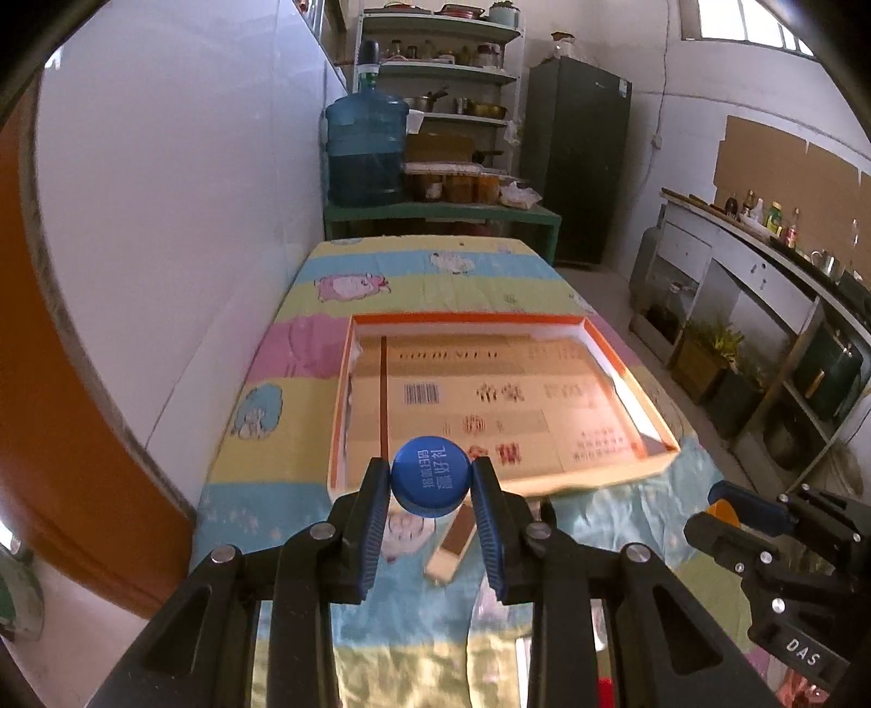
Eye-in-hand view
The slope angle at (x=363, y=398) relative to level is 4 degrees.
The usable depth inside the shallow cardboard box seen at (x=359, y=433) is 1.0 in.
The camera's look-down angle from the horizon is 36 degrees.
